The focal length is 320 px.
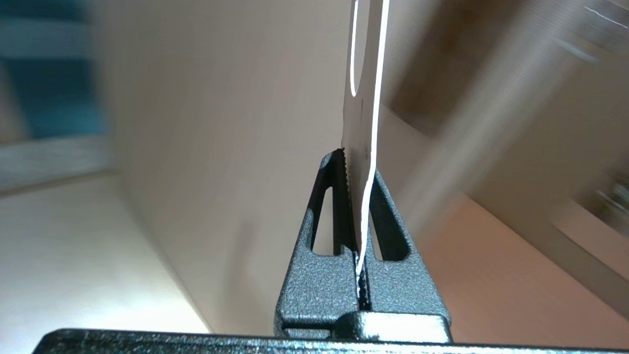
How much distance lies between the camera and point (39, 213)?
993 mm

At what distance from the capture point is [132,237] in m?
1.016

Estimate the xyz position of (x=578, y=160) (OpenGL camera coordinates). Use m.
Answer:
(0.581, 0.041, -0.711)

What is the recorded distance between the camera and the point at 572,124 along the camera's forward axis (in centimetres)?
70.0

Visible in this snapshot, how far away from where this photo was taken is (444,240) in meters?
0.693

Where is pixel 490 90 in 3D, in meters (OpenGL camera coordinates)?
(0.137, 0.071, -0.254)

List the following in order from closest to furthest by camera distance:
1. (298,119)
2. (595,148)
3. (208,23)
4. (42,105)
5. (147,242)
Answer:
(298,119) → (208,23) → (595,148) → (147,242) → (42,105)

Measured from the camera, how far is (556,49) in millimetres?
220

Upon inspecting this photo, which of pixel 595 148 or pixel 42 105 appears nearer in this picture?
pixel 595 148

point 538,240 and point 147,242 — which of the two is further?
point 147,242

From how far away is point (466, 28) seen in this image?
24.5 cm

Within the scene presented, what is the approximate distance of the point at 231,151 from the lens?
54.9 centimetres

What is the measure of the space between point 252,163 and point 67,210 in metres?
0.879

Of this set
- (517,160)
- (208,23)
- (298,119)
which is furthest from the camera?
(517,160)

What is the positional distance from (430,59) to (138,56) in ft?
2.217

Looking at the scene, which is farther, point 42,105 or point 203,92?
point 42,105

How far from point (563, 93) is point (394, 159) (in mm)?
608

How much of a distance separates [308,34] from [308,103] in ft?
0.255

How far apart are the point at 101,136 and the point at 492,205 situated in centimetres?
143.0

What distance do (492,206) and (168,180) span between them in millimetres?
847

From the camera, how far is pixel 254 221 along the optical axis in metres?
0.569

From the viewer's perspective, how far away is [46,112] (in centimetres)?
129.7

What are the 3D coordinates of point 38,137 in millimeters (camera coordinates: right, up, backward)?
(-1055, 154, -1192)
